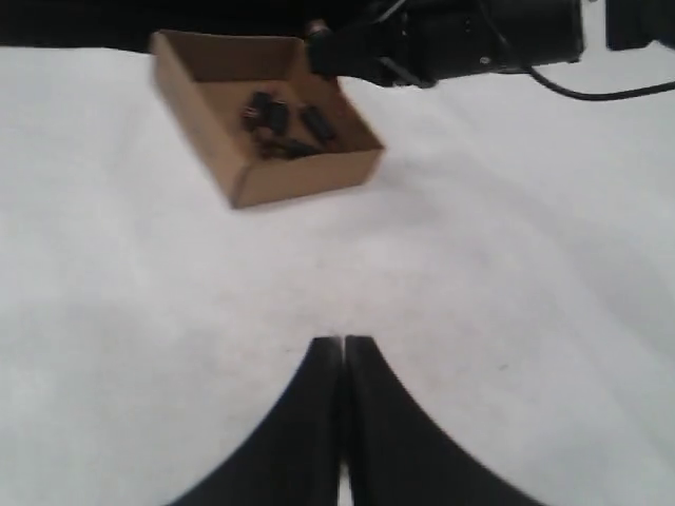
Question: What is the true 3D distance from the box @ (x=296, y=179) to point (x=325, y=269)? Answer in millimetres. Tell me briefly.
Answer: The segment joining the box @ (x=296, y=179) and point (x=325, y=269) has a length of 82 mm.

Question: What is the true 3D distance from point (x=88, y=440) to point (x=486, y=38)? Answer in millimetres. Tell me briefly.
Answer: The segment joining point (x=88, y=440) and point (x=486, y=38) has a length of 344 mm.

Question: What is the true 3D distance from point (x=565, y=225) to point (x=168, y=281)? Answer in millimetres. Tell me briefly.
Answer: The segment joining point (x=565, y=225) and point (x=168, y=281) has a length of 554 mm.

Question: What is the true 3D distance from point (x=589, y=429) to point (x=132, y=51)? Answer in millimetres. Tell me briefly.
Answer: The segment joining point (x=589, y=429) and point (x=132, y=51) has a length of 549 mm.

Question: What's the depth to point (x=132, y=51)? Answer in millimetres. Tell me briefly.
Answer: Seen from the camera, point (x=132, y=51) lies at a depth of 506 mm.

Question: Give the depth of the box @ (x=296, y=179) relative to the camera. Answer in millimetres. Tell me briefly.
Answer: The distance from the camera to the box @ (x=296, y=179) is 451 mm.

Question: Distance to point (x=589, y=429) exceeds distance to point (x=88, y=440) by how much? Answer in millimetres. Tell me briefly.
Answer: The extra depth of point (x=589, y=429) over point (x=88, y=440) is 188 mm.

